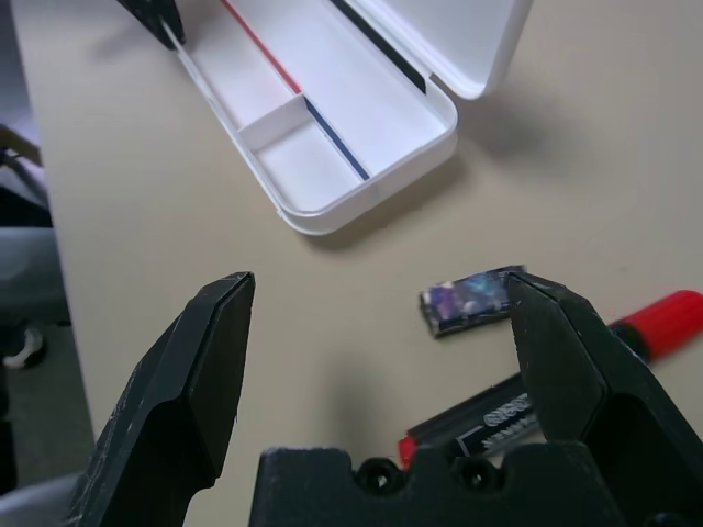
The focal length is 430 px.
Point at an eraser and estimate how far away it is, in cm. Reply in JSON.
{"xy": [475, 299], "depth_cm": 15.7}
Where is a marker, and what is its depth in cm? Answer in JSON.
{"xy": [660, 322], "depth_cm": 14.5}
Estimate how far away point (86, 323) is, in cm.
17.3
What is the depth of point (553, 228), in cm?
17.0
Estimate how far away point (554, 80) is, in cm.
20.9
